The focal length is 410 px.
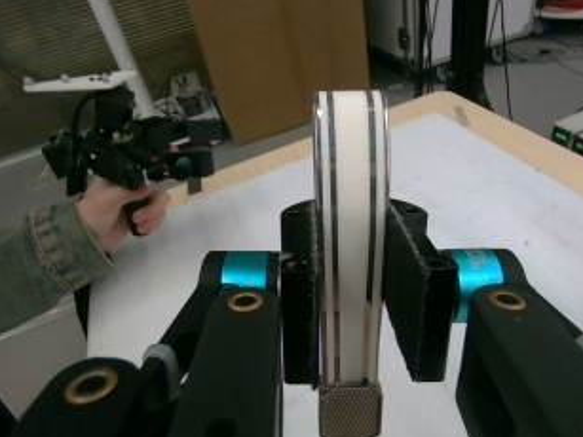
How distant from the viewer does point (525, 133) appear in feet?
1.777

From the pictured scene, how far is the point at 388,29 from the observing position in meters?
2.118

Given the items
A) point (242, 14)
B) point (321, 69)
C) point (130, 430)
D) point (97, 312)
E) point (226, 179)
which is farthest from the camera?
point (321, 69)

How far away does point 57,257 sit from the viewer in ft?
1.263

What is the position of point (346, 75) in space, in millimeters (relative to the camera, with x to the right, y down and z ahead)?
(260, -673, 1929)

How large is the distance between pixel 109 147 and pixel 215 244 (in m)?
0.153

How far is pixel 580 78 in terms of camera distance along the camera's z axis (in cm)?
187.3

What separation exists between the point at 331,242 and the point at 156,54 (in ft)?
7.518

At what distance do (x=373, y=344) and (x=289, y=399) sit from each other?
0.244 meters

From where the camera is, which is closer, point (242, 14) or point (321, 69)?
point (242, 14)

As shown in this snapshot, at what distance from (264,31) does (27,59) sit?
4.152 feet

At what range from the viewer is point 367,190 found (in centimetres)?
9.0

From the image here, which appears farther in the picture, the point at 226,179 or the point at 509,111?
the point at 509,111

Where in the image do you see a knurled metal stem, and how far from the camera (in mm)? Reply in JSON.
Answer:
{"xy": [348, 413], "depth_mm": 95}

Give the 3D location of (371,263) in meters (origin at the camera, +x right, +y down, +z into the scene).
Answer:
(0.018, 0.010, 0.090)

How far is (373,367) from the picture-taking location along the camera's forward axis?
9.4 cm

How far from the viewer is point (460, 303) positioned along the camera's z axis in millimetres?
76

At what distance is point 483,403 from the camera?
0.068 metres
